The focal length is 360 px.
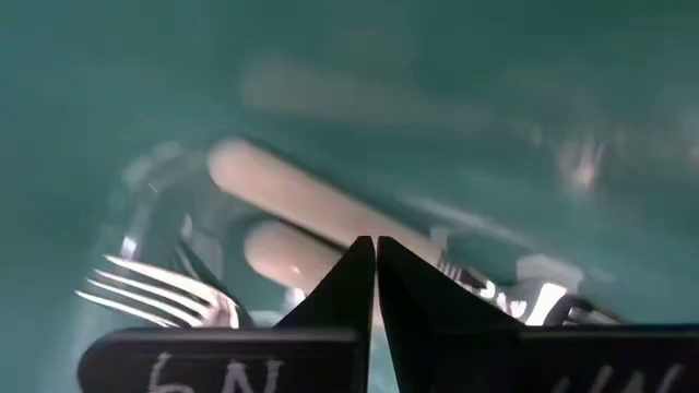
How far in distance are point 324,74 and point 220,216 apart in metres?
0.067

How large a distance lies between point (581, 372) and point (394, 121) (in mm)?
105

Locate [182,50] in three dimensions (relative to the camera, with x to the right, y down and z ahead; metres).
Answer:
(-0.063, -0.055, 0.136)

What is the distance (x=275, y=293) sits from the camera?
135mm

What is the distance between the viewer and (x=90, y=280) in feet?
0.466

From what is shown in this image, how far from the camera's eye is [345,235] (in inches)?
5.22

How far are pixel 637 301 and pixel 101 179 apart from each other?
8.17 inches

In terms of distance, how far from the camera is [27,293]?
0.466 ft

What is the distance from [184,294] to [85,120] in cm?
8.0

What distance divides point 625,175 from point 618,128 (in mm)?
17

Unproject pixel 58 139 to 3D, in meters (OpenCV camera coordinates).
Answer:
(-0.117, -0.022, 0.142)

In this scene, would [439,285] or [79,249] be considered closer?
[439,285]

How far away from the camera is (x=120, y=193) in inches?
5.55

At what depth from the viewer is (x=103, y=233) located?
14.1cm

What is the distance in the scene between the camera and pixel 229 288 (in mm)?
137

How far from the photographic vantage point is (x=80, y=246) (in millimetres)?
142

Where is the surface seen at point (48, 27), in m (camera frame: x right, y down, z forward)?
(-0.115, -0.064, 0.136)

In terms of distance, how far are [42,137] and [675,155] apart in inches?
9.49

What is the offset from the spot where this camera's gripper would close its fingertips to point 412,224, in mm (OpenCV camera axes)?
(13, -7, 23)

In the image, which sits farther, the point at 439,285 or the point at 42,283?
the point at 42,283

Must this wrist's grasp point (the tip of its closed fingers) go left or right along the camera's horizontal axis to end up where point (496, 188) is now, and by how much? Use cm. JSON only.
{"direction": "right", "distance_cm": 4.3}

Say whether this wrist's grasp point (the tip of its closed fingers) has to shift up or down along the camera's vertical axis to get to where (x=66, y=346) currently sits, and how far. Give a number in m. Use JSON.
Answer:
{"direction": "down", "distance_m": 0.043}

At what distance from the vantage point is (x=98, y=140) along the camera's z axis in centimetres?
14.2

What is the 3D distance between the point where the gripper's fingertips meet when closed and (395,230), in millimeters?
24
